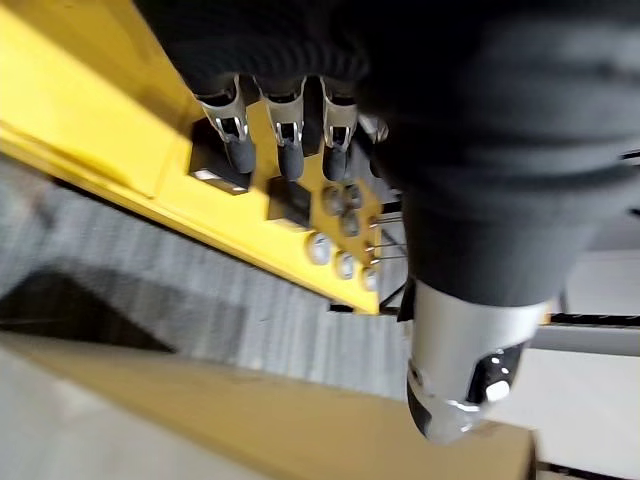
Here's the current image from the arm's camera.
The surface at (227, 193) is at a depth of 0.57 m.
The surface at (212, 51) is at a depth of 0.07 m.
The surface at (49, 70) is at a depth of 0.36 m.
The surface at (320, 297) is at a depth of 1.14 m.
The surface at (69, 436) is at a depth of 0.17 m.
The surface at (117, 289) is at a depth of 0.59 m.
